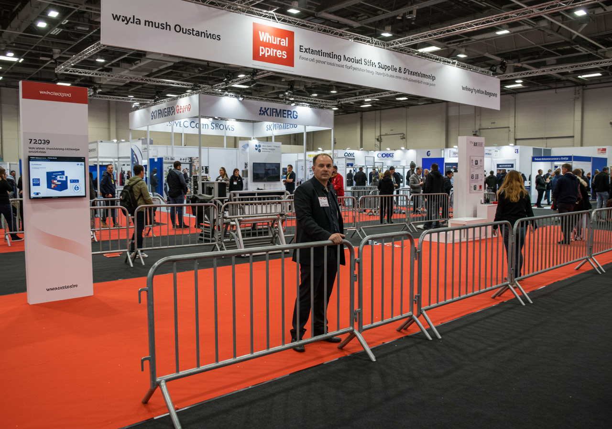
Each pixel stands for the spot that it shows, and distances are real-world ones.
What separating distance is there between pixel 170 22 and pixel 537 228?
5.90 meters

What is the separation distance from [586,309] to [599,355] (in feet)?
5.42

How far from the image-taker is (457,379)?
11.6 feet

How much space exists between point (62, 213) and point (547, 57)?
793 inches

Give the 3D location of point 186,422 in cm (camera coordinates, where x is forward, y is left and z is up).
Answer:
(288, 76, -132)

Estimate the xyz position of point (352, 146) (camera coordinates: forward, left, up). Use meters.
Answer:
(34.59, -3.56, 5.20)

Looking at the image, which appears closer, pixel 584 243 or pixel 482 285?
pixel 482 285

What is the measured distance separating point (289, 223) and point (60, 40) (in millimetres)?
10408

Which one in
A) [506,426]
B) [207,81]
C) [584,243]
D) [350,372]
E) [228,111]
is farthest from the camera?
[207,81]

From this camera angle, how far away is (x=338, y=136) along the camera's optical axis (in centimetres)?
3594

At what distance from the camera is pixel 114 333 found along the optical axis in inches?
181

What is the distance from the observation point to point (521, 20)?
47.0 ft

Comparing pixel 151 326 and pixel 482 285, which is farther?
pixel 482 285

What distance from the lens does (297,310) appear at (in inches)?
156

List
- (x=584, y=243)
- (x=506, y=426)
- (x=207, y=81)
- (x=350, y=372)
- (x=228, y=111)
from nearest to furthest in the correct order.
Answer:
(x=506, y=426), (x=350, y=372), (x=584, y=243), (x=228, y=111), (x=207, y=81)

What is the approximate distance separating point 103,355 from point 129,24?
445 centimetres

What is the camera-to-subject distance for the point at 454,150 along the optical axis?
24922 mm

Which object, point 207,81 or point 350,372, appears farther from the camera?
point 207,81

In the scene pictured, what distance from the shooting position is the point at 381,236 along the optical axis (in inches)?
173

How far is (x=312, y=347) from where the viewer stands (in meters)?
4.25

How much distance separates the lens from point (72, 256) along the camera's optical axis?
19.6 ft

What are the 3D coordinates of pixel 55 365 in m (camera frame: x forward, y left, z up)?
(3.83, 2.11, -1.27)

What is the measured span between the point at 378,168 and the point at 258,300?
862 inches
